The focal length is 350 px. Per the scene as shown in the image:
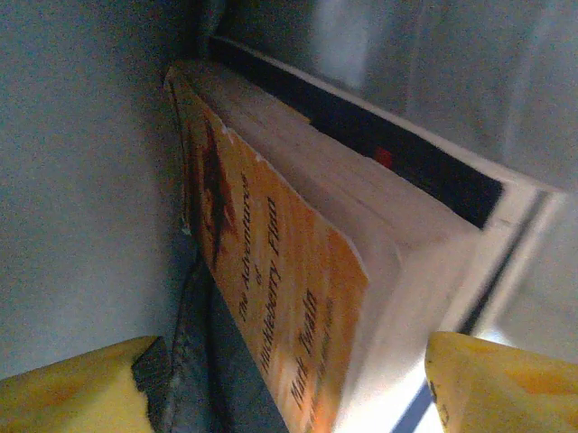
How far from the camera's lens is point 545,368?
0.070 metres

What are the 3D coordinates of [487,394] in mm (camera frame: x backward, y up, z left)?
(-65, -33, -37)

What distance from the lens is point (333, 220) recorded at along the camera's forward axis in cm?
7.3

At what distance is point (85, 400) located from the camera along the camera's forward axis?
61 millimetres

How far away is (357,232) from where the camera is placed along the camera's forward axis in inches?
2.73

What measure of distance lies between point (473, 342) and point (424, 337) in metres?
0.011

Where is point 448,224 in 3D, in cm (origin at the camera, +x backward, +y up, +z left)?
(-7.5, -0.2, -3.3)

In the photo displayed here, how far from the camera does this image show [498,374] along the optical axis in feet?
0.219

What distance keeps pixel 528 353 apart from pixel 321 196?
0.056 m

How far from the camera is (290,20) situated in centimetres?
13.9

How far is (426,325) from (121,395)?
69mm

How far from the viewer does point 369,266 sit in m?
0.067

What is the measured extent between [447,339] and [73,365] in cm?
8.4

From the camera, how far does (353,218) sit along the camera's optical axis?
72 mm

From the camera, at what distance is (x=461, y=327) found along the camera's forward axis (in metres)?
0.099

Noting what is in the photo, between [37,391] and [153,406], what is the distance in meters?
0.026

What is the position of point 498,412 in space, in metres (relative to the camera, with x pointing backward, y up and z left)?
(-0.062, -0.035, -0.037)

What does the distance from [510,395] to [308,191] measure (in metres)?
0.054
